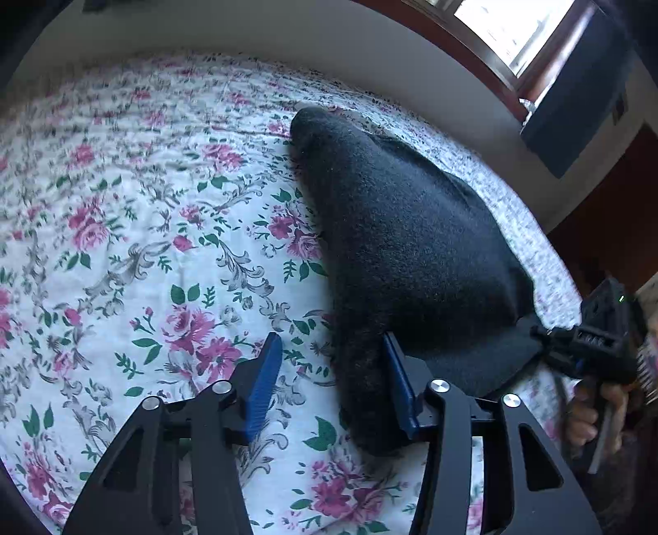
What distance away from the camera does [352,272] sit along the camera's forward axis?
0.131m

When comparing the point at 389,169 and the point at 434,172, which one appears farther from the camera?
the point at 434,172

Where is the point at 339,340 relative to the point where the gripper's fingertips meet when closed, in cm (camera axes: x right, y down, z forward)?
(0.5, -0.2, -0.4)

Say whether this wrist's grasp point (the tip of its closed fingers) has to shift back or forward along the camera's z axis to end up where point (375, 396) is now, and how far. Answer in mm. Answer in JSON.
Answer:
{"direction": "back", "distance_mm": 30}

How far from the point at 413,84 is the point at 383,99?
0.447 feet

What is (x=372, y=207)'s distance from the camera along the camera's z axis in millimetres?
146

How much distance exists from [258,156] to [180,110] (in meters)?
0.133

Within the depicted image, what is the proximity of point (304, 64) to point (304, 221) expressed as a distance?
555 mm

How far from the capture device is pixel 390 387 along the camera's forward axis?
0.316 ft

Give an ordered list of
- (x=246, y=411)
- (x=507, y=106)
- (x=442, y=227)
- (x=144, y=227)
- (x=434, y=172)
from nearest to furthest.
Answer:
(x=246, y=411) → (x=144, y=227) → (x=442, y=227) → (x=434, y=172) → (x=507, y=106)

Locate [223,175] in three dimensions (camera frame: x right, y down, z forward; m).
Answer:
(-0.084, -0.079, 0.175)

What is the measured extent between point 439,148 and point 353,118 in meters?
0.237

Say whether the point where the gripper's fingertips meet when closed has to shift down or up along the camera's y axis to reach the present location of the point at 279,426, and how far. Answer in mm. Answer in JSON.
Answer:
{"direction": "down", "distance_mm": 32}

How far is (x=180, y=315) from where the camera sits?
0.353 feet

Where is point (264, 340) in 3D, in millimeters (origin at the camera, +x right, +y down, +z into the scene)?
(-33, 32, 119)

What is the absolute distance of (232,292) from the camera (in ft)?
0.417

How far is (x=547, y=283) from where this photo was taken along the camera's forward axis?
1.173 feet

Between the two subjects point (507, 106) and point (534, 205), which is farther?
point (534, 205)

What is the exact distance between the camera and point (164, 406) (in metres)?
0.062

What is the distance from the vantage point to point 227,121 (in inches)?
8.79

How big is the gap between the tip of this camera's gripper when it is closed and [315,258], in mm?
57

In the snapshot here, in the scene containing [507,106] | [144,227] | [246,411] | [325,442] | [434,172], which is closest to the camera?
[246,411]

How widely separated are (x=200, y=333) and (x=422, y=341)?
0.114m

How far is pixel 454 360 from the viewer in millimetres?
132

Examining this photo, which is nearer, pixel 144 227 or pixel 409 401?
pixel 409 401

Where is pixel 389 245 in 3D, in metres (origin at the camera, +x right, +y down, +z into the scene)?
(0.032, -0.016, 0.133)

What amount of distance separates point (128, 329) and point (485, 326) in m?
0.216
